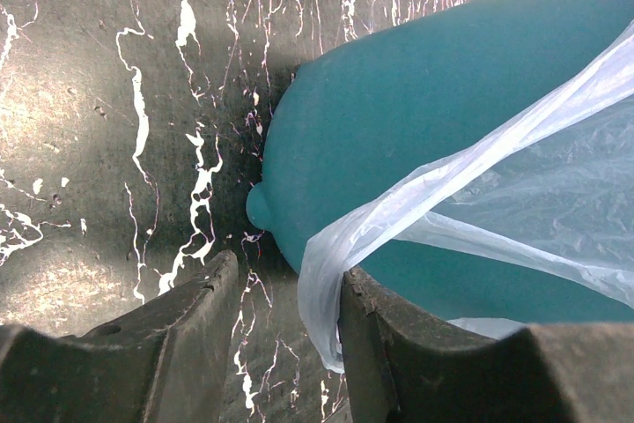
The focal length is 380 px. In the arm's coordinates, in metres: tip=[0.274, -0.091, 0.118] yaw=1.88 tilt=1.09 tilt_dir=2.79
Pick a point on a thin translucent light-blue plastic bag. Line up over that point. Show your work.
Thin translucent light-blue plastic bag: pixel (564, 174)
Spot straight below the gripper: (283, 260)
Gap right in the image ≈ 0.082 m
Gap up in the image ≈ 0.035 m
Image right, in the arm's axes = (cos(yaw), sin(yaw)) = (cos(1.88), sin(1.88)) = (-0.304, 0.953)
Image up, in the arm's axes = (-sin(yaw), cos(yaw)) = (-0.953, -0.304)
Move = gap right * image right + gap up * image up = 0.082 * (-0.304, 0.953) + 0.035 * (-0.953, -0.304) = (-0.058, 0.068) m
Target = tip + move = (0.274, -0.091) + (-0.058, 0.068) = (0.216, -0.023) m
Length of the move = sqrt((-0.058)^2 + 0.068^2) = 0.089 m
Lined up to begin with (within 0.02 m)? 0.089 >= 0.02, so no
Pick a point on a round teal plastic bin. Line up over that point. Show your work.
Round teal plastic bin: pixel (404, 96)
Spot straight below the gripper: (283, 260)
Gap right in the image ≈ 0.072 m
Gap up in the image ≈ 0.072 m
Image right, in the arm's axes = (cos(yaw), sin(yaw)) = (cos(1.88), sin(1.88)) = (-0.304, 0.953)
Image up, in the arm's axes = (-sin(yaw), cos(yaw)) = (-0.953, -0.304)
Move = gap right * image right + gap up * image up = 0.072 * (-0.304, 0.953) + 0.072 * (-0.953, -0.304) = (-0.091, 0.047) m
Target = tip + move = (0.274, -0.091) + (-0.091, 0.047) = (0.183, -0.044) m
Length of the move = sqrt((-0.091)^2 + 0.047^2) = 0.102 m
Lined up to begin with (within 0.02 m)? 0.102 >= 0.02, so no
